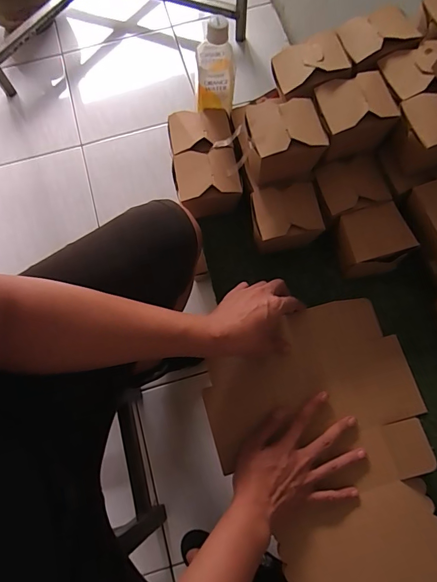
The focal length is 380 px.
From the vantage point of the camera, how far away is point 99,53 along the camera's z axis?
59.34 inches

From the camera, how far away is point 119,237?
0.52 meters

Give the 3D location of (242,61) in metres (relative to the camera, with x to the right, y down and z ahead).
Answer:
(0.090, -0.853, 1.419)

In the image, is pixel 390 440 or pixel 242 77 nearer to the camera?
pixel 390 440

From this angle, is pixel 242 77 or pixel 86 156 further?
pixel 242 77

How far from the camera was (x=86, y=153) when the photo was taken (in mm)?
1256

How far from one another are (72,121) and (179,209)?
3.262 ft

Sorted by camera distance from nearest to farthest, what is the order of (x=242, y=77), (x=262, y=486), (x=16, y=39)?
(x=262, y=486) → (x=16, y=39) → (x=242, y=77)

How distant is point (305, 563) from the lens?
1.664 ft

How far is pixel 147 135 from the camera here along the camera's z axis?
1.27 m

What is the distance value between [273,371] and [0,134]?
1.30 m

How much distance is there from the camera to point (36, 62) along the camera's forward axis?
55.37 inches

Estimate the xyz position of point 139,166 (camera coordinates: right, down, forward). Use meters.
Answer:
(-0.267, -0.419, 1.288)

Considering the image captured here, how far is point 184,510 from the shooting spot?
2.969 ft

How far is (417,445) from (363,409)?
8.3 cm

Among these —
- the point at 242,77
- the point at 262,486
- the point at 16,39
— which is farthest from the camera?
the point at 242,77

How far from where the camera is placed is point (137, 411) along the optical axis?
100.3 cm

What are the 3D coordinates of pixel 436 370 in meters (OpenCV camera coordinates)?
(0.333, 0.122, 0.583)

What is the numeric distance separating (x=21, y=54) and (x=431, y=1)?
1.36 metres

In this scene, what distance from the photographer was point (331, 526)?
20.49 inches

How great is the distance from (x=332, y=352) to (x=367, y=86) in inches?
15.12

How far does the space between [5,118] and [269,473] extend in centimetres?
142.9

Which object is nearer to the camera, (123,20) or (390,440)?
(390,440)
